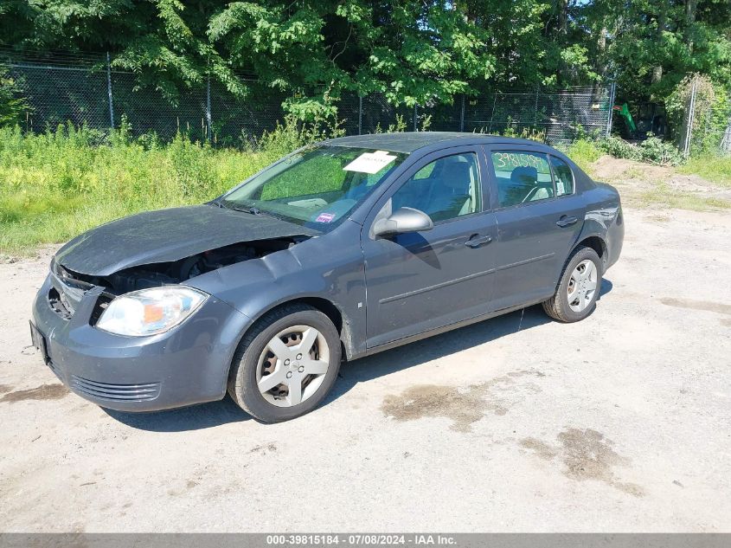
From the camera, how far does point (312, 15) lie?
17.2 m

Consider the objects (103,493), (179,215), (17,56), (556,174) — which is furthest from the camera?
(17,56)

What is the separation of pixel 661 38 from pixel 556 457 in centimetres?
2622

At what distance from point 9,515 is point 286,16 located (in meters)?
17.2

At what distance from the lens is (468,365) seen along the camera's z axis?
4.86 metres

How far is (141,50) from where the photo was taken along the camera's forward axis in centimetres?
1686

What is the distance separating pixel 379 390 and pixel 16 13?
16.1 meters

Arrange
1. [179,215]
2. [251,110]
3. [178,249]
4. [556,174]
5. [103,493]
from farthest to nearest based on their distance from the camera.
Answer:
1. [251,110]
2. [556,174]
3. [179,215]
4. [178,249]
5. [103,493]

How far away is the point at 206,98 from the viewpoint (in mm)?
18672

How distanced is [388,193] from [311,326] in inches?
41.8

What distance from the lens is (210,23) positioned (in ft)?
56.2

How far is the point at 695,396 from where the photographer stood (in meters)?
4.39

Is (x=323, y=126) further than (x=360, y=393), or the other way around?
(x=323, y=126)

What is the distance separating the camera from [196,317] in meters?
3.52

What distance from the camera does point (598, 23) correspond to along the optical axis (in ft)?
81.6

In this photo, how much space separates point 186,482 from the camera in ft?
10.9

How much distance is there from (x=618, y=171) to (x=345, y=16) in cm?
877

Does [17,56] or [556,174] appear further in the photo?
[17,56]

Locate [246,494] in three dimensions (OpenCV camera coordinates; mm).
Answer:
(-585, 1088, 3232)

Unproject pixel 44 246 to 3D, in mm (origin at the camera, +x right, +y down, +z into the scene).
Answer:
(-4003, -345, 8172)

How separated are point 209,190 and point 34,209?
2494 millimetres

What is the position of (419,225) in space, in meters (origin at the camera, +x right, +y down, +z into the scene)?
(0.34, -0.30, 4.12)
